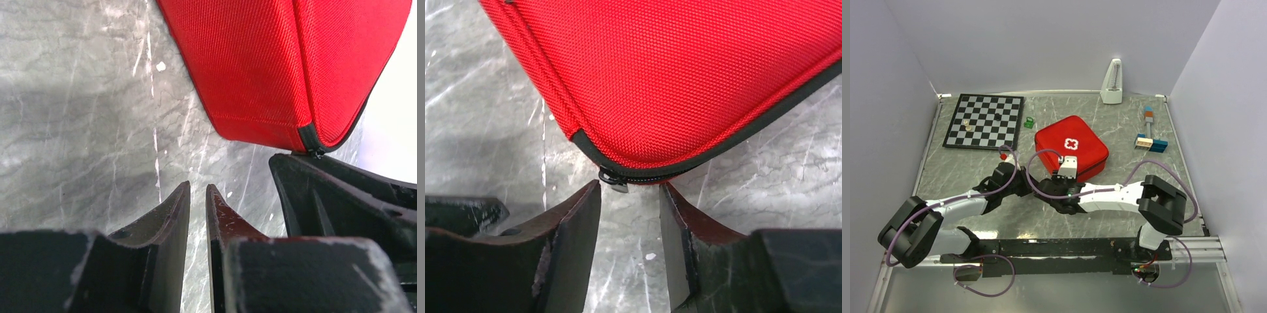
Aligning the TCP with the medicine kit at (673, 78) requires a shift to the right.
The axial distance from the jaws to the medicine kit at (673, 78) is 1.1 inches.
